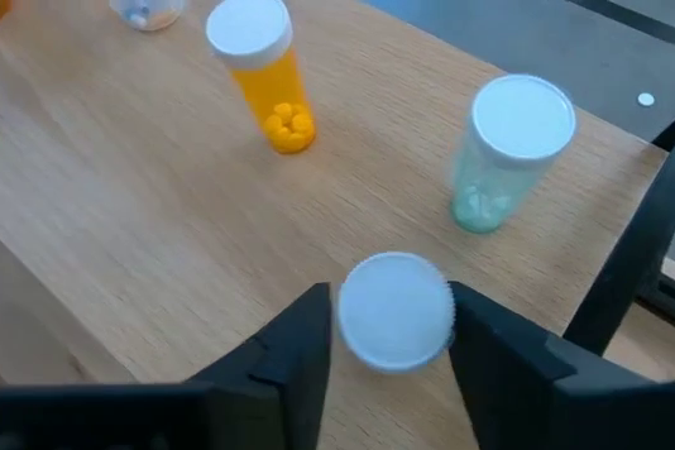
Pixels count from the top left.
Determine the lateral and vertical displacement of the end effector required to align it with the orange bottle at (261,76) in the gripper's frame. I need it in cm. left 4.0 centimetres / up 5.5 centimetres
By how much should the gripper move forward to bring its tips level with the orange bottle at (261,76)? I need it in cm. 4.6 centimetres
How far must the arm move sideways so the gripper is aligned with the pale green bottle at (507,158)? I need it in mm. right 29 millimetres
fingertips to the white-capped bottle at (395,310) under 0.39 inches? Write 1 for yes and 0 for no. 0
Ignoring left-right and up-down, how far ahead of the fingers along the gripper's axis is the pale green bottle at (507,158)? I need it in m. 0.008 metres
